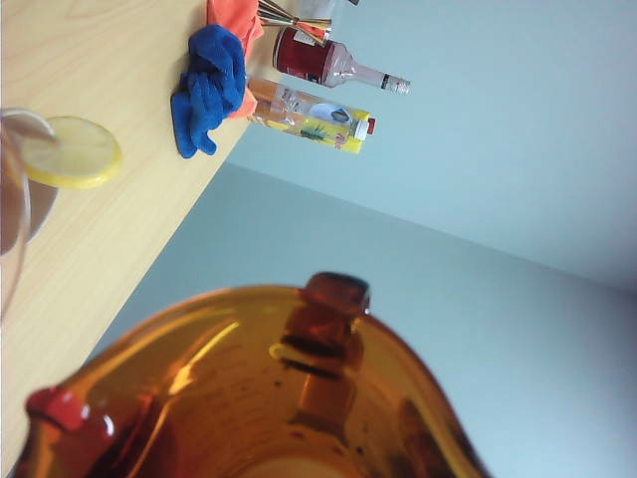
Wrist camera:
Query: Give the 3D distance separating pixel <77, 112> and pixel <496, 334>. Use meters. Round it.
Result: Just about 2.1 meters.
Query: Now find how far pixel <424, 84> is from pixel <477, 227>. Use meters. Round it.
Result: It's about 0.9 meters.
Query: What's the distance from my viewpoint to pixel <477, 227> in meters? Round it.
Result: 2.4 meters.
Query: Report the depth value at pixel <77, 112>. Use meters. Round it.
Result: Around 0.4 meters.
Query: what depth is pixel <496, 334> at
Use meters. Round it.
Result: About 2.1 meters.
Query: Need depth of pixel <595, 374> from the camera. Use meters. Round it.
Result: That's 2.1 meters.
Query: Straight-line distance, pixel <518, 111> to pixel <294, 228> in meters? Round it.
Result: Just about 1.1 meters.
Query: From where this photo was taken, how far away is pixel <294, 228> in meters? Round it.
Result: Roughly 2.3 meters.
